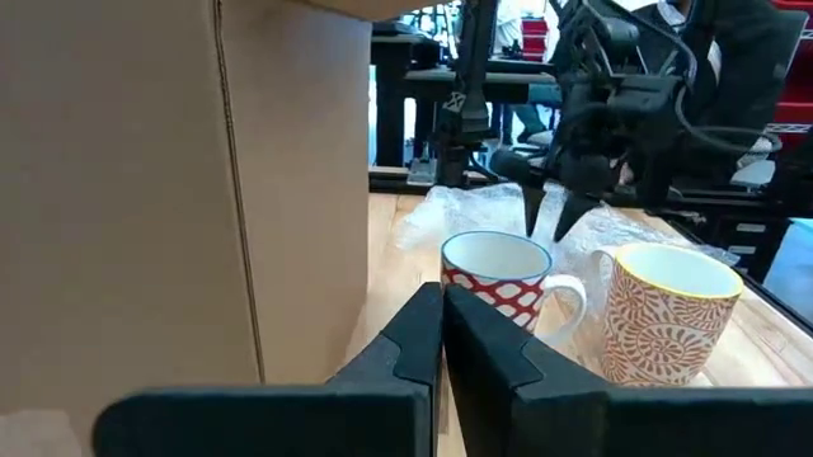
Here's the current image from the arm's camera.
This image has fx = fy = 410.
**Along the approach direction, how far must the gripper still advance to reach the red-patterned mug at x=499, y=286?
1: 3 inches
2: 6 inches**
2

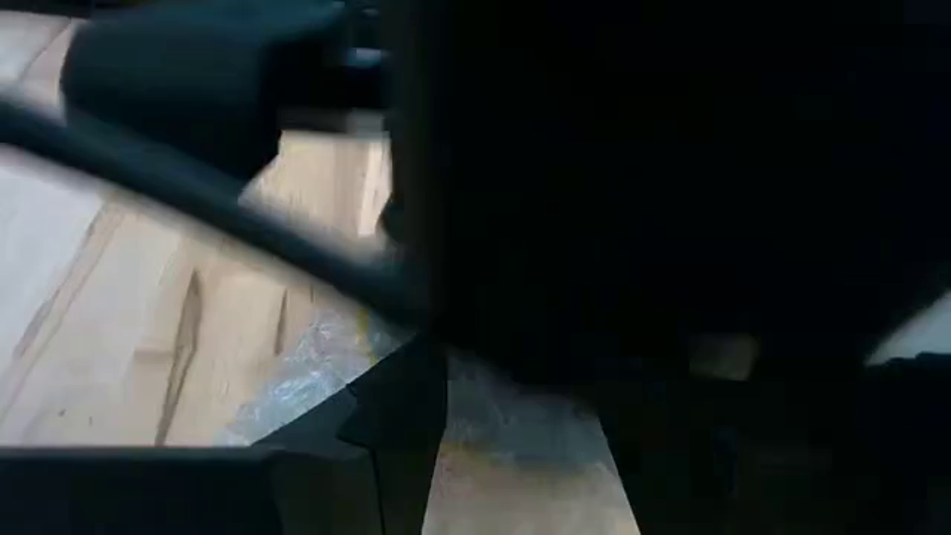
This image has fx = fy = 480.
**Along the approach direction, how far must the gripper still advance to reach the wrap at x=321, y=370?
1: 6 inches
2: 9 inches
3: 3 inches**
3

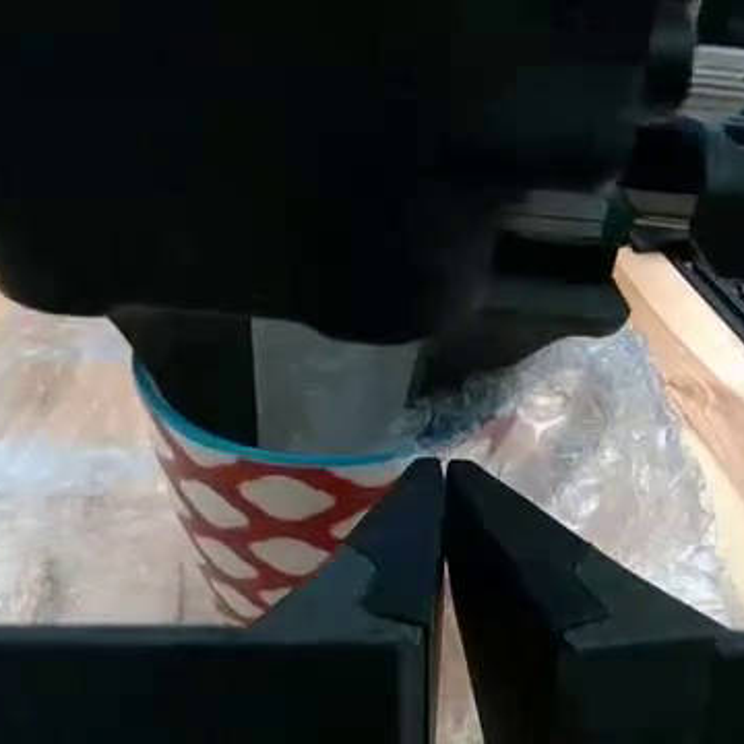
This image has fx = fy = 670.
**Along the approach direction, how far must the gripper still advance to reach the red-and-white mug at x=265, y=523?
1: 1 inch
2: 3 inches
3: 2 inches**
1

